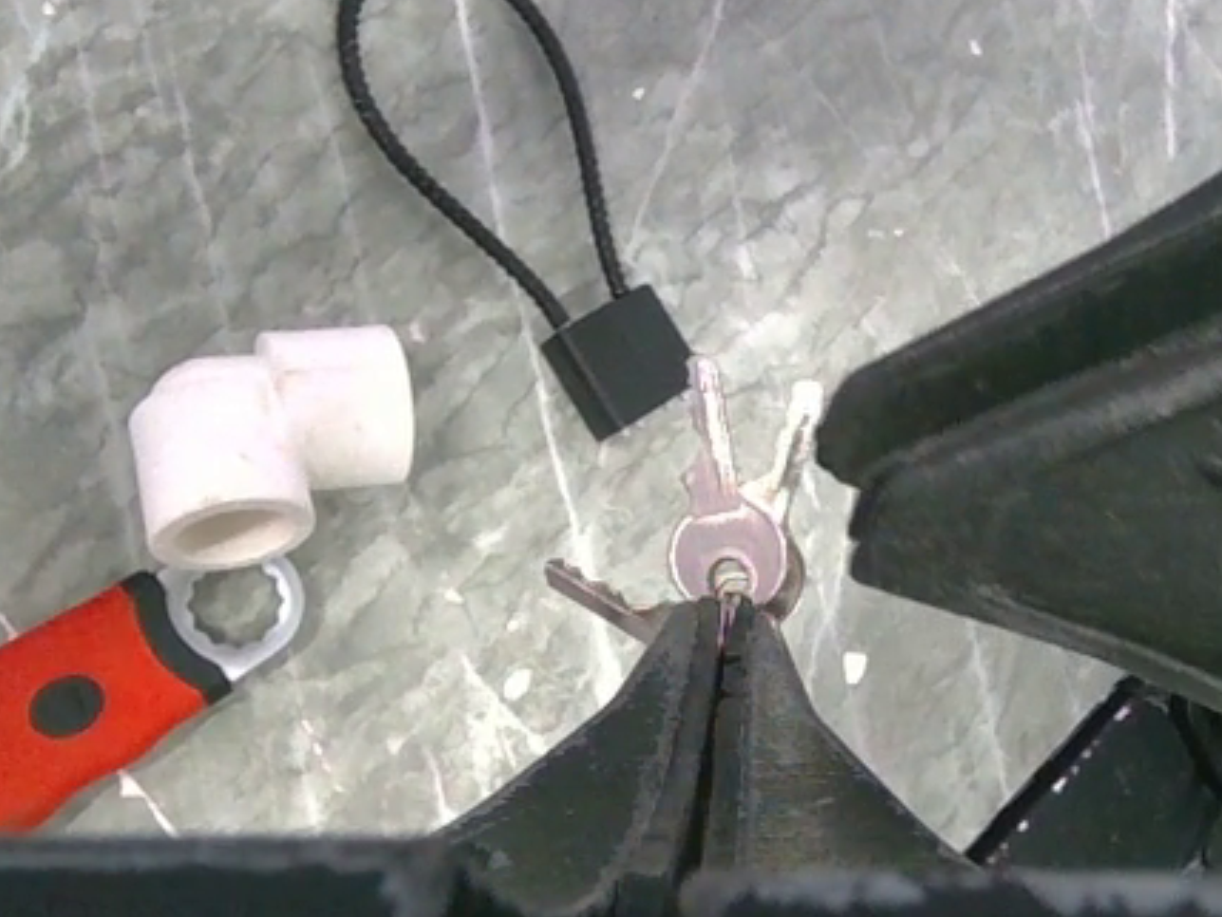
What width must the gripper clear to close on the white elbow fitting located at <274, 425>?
It measures about 6 cm.
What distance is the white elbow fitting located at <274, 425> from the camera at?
Looks like 26 cm.
